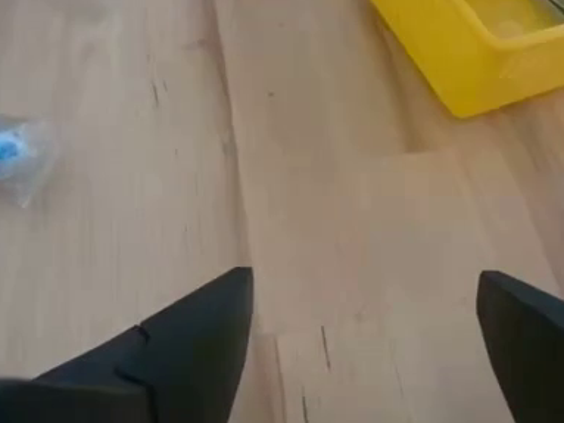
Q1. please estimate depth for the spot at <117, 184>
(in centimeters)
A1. Roughly 19.2 centimeters

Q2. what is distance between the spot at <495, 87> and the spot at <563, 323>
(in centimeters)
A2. Roughly 13.3 centimeters

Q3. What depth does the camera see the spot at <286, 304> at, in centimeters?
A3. Roughly 16.9 centimeters

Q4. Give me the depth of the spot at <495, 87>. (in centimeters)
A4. Roughly 18.1 centimeters

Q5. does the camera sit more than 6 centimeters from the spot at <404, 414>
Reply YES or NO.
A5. YES

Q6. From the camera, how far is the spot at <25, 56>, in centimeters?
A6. Roughly 22.3 centimeters

